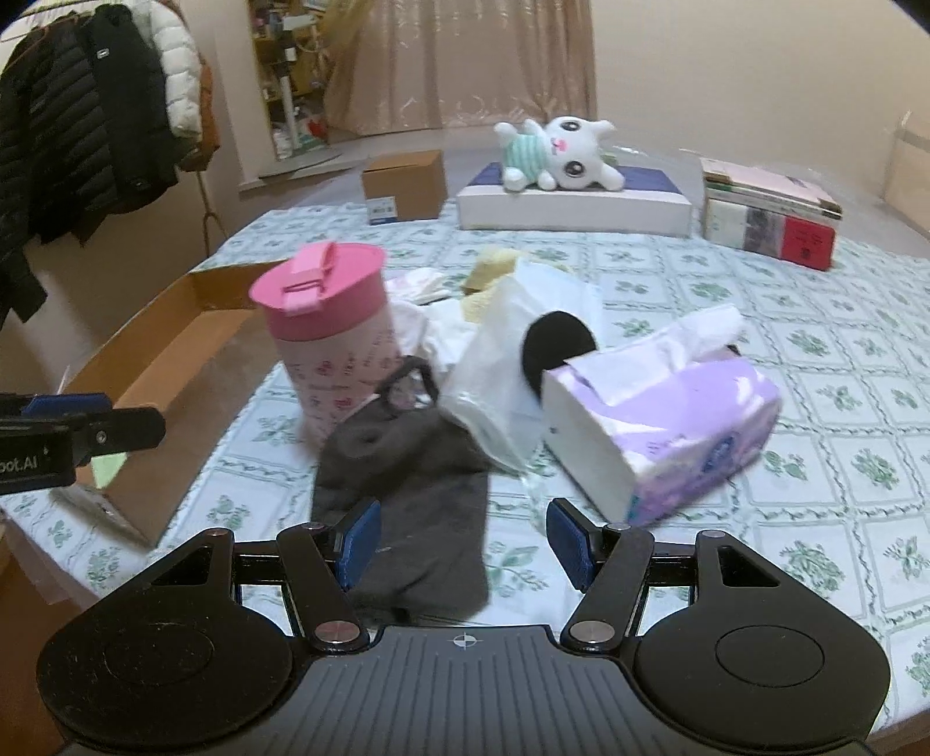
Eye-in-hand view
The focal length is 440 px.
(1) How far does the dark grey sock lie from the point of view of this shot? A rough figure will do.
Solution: about 0.28 metres
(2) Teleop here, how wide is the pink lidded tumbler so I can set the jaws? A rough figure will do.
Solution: about 0.08 metres
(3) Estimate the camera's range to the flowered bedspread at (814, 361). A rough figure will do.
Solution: about 0.33 metres
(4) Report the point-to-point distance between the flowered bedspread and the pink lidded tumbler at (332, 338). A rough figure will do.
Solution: about 0.44 metres
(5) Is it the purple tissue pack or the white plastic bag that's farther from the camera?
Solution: the white plastic bag
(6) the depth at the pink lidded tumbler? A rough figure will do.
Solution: about 0.25 metres
